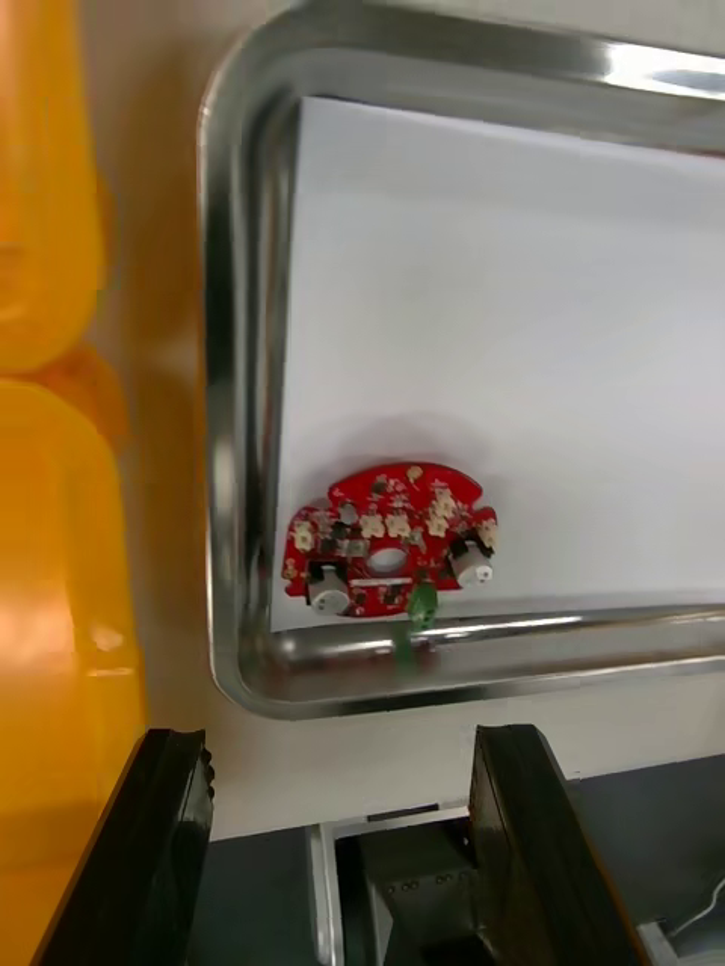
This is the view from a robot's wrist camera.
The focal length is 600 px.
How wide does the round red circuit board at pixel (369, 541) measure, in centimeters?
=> About 8.5 centimeters
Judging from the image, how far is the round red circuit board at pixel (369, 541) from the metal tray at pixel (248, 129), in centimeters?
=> About 15.4 centimeters
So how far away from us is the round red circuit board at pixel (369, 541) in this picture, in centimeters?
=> About 24.7 centimeters
